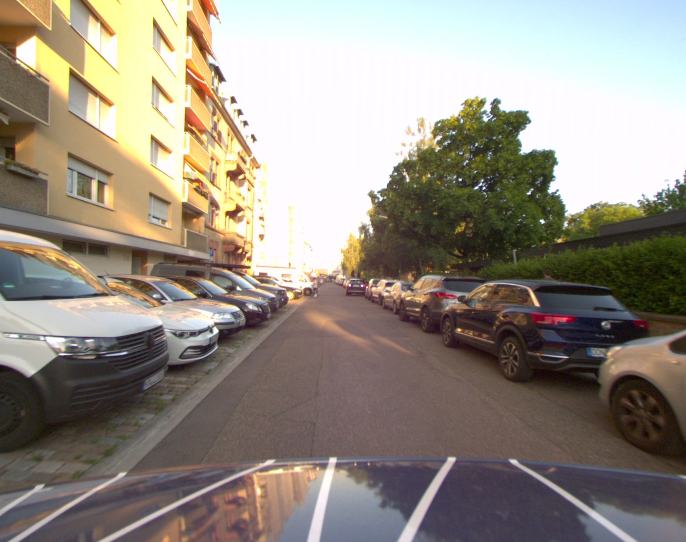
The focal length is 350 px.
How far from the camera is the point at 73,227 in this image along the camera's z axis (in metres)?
10.7

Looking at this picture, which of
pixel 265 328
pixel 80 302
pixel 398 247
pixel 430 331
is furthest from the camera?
pixel 398 247

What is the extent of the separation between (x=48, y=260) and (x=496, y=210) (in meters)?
18.1

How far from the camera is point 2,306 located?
10.1ft

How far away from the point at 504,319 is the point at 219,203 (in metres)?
25.5

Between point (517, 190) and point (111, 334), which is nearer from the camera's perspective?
point (111, 334)

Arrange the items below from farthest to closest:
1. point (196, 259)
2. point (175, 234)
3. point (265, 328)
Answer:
1. point (196, 259)
2. point (175, 234)
3. point (265, 328)

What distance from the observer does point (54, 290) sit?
370 centimetres

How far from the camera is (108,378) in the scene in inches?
126

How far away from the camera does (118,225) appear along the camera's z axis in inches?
553

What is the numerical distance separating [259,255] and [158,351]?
36.3 metres

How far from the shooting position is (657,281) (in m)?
8.80

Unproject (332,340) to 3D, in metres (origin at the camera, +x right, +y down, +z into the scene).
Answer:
(-0.28, 1.83, 9.13)

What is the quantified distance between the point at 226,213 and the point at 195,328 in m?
24.6

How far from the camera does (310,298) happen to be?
2811 centimetres

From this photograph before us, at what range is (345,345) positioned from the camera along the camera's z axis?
8.54 metres

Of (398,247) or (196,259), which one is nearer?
(196,259)

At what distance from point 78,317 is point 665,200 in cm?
7092

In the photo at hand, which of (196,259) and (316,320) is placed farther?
(196,259)

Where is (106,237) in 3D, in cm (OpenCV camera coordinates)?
(-838, -119, 1226)

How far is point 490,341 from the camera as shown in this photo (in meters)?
5.79

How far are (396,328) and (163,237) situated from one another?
43.2 ft

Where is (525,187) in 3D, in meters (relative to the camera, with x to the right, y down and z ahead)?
(9.44, -4.32, 18.59)
